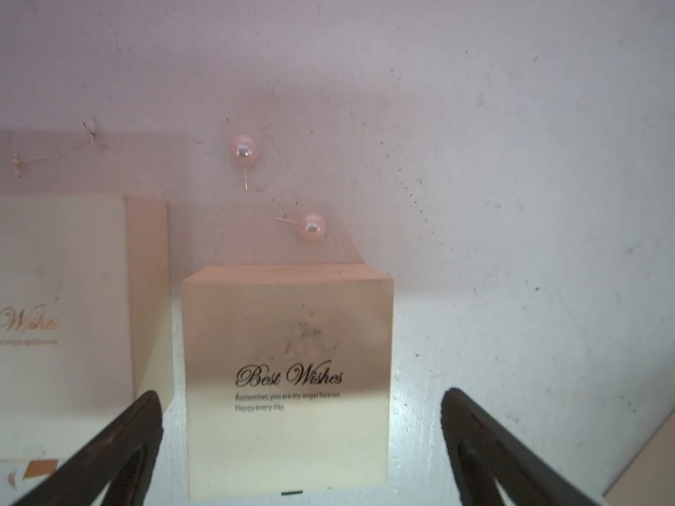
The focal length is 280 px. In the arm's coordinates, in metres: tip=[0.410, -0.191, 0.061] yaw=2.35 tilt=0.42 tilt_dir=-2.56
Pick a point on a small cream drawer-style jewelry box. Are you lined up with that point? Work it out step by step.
Small cream drawer-style jewelry box: at (287, 350)
Going straight down, the gripper lands at: (293, 383)
Gap right in the picture ≈ -0.003 m
Gap up in the picture ≈ 0.013 m
Picture right, in the arm's axes = (cos(yaw), sin(yaw)) = (cos(2.35), sin(2.35)) = (-0.703, 0.711)
Picture up, in the arm's axes = (-sin(yaw), cos(yaw)) = (-0.711, -0.703)
Move = gap right * picture right + gap up * picture up = -0.003 * (-0.703, 0.711) + 0.013 * (-0.711, -0.703) = (-0.007, -0.011) m
New position = tip + move = (0.410, -0.191) + (-0.007, -0.011) = (0.403, -0.202) m
Distance to move = sqrt((-0.007)^2 + (-0.011)^2) = 0.013 m
Lined up (within 0.02 m)? 0.013 < 0.02, so yes
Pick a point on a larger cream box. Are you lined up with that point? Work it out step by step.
Larger cream box: at (9, 307)
Going straight down, the gripper lands at: (293, 383)
Gap right in the picture ≈ -0.100 m
Gap up in the picture ≈ 0.031 m
Picture right, in the arm's axes = (cos(yaw), sin(yaw)) = (cos(2.35), sin(2.35)) = (-0.703, 0.711)
Picture up, in the arm's axes = (-sin(yaw), cos(yaw)) = (-0.711, -0.703)
Move = gap right * picture right + gap up * picture up = -0.100 * (-0.703, 0.711) + 0.031 * (-0.711, -0.703) = (0.048, -0.093) m
New position = tip + move = (0.410, -0.191) + (0.048, -0.093) = (0.458, -0.284) m
Distance to move = sqrt(0.048^2 + (-0.093)^2) = 0.105 m
Lined up (within 0.02 m)? 0.105 >= 0.02, so no
